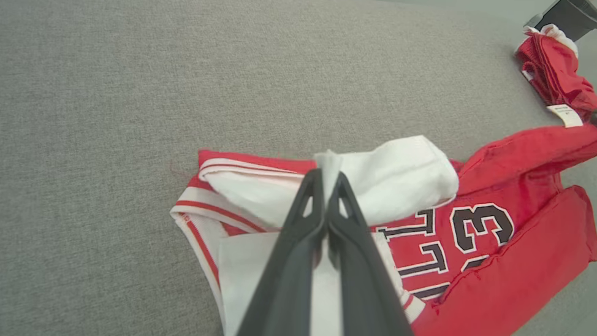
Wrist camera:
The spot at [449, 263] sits 25 cm from the camera.
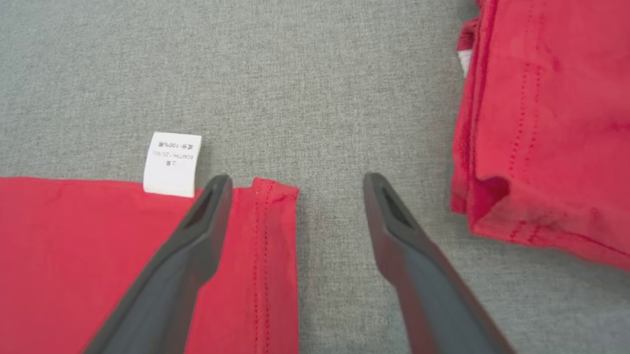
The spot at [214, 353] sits 15 cm from the camera.
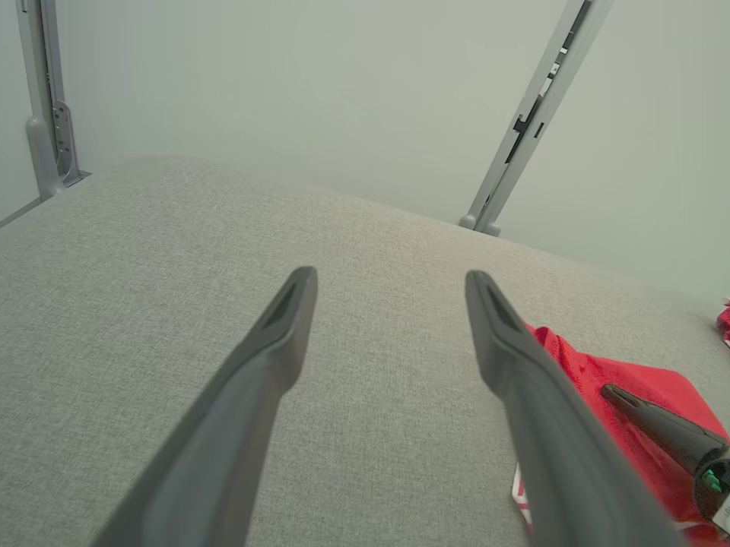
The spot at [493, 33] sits 70 cm from the camera.
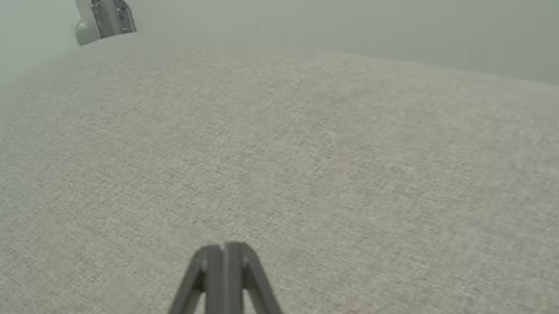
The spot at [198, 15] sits 97 cm from the camera.
